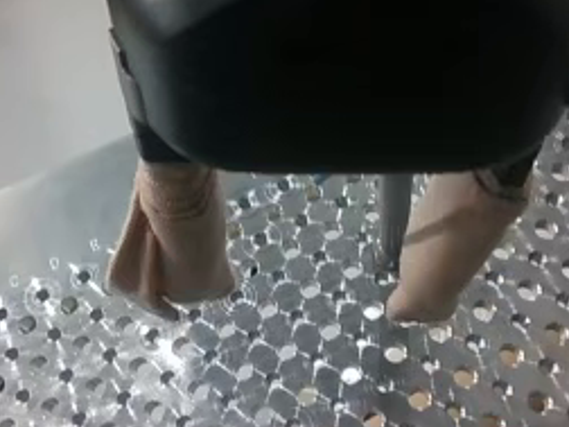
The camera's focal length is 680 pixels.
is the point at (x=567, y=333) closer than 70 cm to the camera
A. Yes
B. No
A.

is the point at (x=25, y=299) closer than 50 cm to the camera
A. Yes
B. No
A.

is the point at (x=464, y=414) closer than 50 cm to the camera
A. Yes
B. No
A.

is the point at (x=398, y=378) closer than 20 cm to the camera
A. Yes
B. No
B.

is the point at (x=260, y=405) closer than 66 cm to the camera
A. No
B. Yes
B.

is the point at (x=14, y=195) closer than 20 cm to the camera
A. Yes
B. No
B.

